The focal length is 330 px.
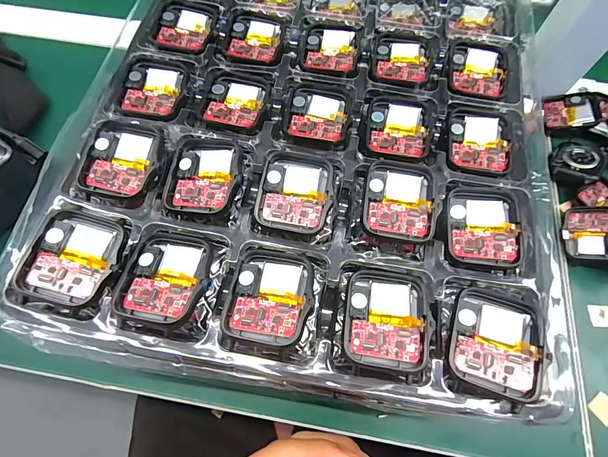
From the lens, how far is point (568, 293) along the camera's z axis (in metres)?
0.249

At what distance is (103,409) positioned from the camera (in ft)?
3.037

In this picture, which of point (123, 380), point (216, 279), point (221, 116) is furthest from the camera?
point (123, 380)

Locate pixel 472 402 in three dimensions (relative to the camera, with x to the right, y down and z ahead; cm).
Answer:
(7.0, 7.2, 13.8)

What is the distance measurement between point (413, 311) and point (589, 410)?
16.9 cm

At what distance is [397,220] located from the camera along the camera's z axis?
6.68 inches

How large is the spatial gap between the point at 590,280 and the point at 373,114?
21.4 centimetres

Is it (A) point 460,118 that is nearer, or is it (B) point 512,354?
(B) point 512,354

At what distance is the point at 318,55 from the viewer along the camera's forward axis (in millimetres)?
219

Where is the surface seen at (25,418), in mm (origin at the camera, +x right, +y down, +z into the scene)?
(-725, 493, 864)

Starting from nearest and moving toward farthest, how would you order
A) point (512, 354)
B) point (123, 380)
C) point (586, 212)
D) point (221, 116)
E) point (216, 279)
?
point (512, 354)
point (216, 279)
point (221, 116)
point (123, 380)
point (586, 212)

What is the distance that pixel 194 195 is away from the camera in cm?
17.4

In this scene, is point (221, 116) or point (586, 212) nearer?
point (221, 116)

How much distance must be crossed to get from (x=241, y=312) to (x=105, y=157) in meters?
0.114

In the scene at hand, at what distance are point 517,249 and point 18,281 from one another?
0.774ft

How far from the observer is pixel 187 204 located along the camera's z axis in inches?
6.84

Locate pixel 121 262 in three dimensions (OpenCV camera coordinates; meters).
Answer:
(-0.087, 0.016, 0.158)

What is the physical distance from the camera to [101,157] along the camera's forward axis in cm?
17.8

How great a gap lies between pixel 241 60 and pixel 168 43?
0.050m

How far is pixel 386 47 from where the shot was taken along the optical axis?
22.2 centimetres

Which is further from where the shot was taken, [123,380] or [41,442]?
[41,442]

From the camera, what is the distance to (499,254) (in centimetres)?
16.6

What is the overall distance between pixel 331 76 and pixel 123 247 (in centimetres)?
15.8
